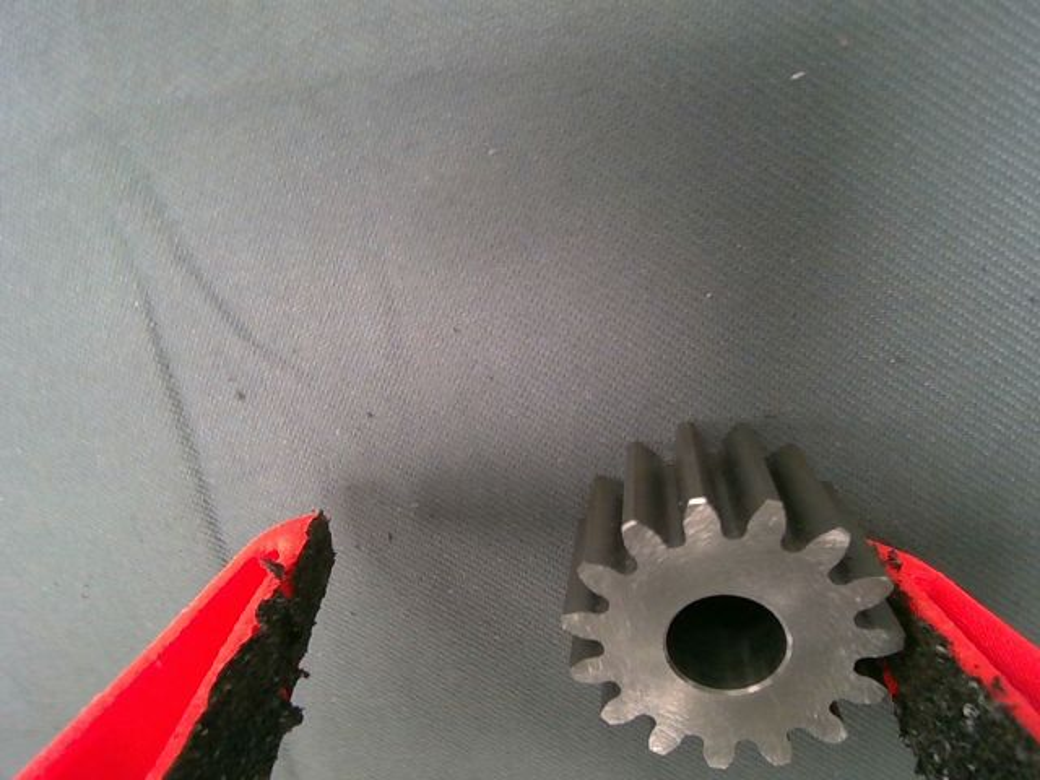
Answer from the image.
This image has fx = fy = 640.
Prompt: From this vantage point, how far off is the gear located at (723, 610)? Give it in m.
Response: That's 0.10 meters.

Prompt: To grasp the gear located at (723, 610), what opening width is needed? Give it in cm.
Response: roughly 4 centimeters

